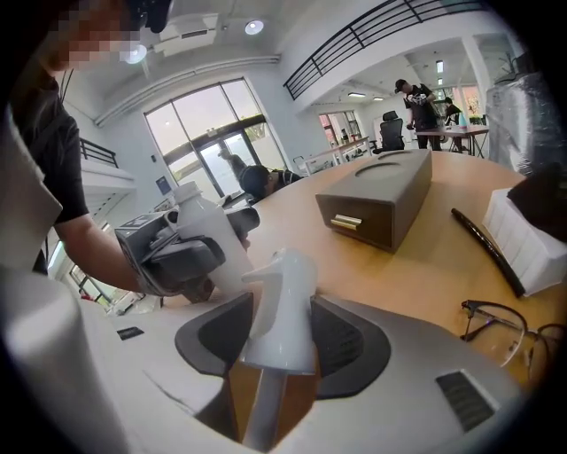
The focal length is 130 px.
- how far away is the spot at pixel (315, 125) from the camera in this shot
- 6.270 meters
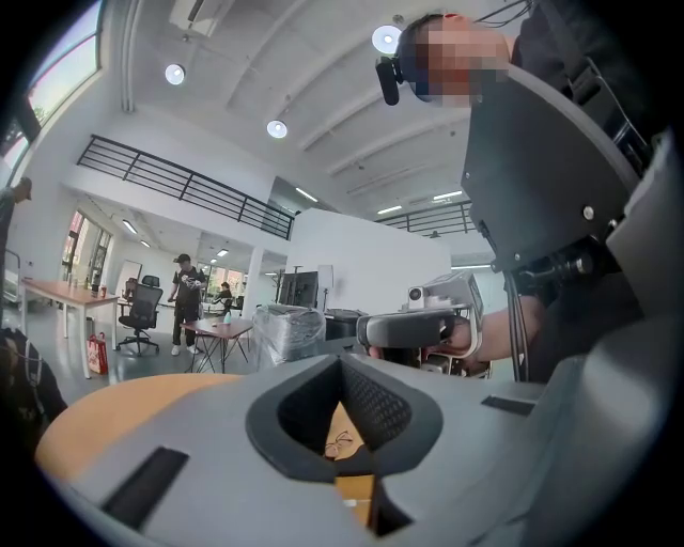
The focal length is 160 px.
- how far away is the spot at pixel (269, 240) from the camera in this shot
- 5.801 meters
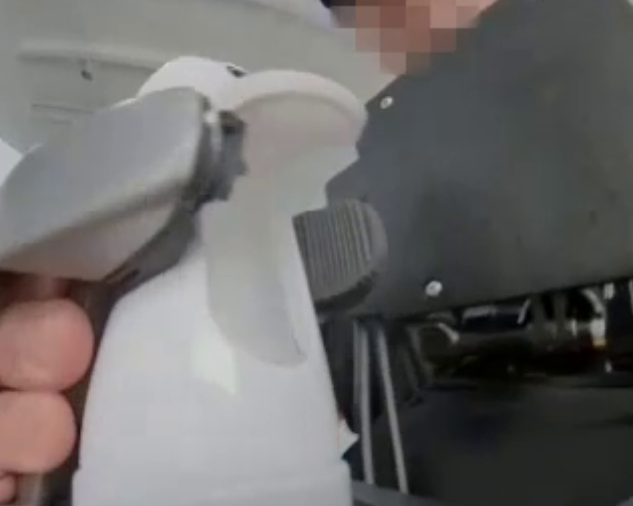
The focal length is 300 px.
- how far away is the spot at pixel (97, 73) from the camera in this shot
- 5.789 meters
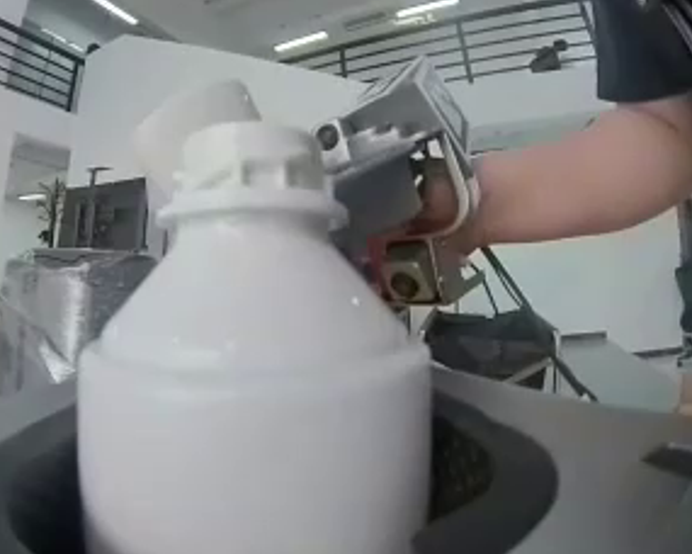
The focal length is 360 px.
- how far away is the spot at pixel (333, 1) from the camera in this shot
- 7.649 meters
